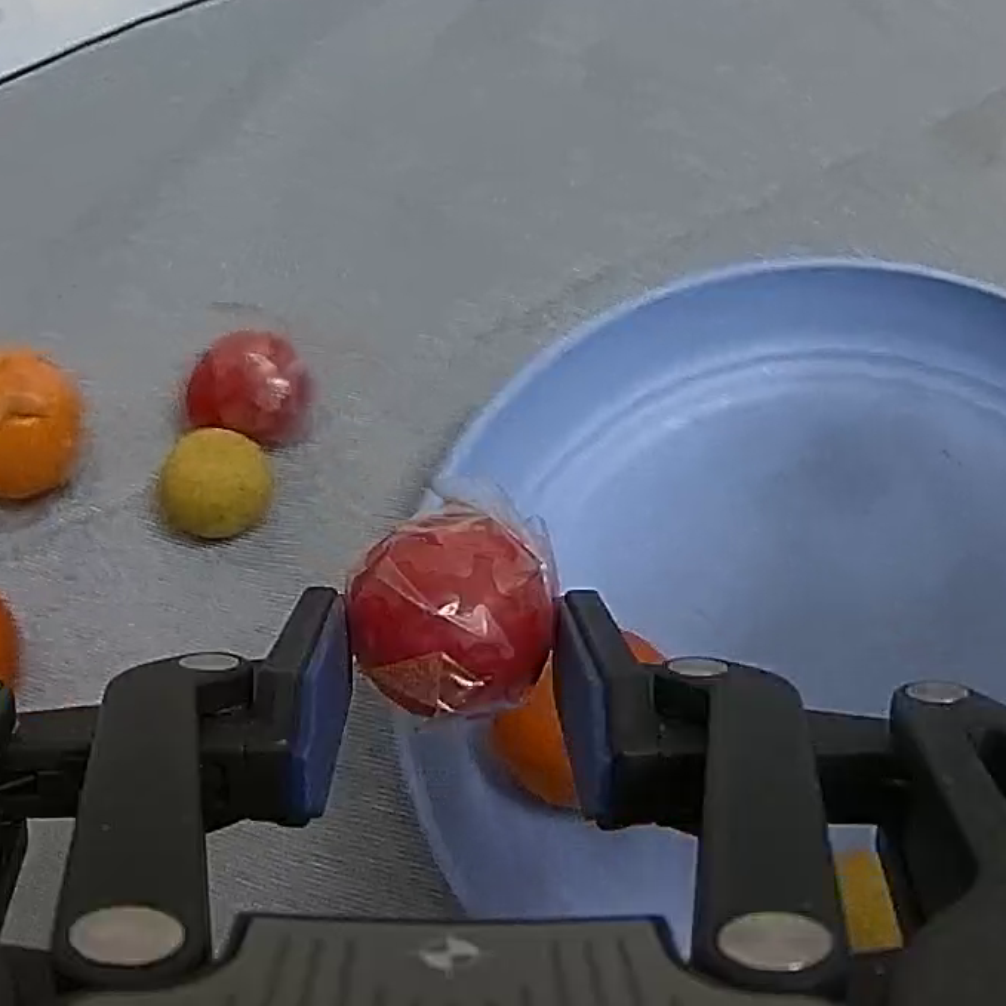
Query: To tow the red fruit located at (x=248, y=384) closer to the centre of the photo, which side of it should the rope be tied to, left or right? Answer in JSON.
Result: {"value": "right"}
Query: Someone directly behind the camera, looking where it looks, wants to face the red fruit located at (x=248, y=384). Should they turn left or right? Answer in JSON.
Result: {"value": "left"}
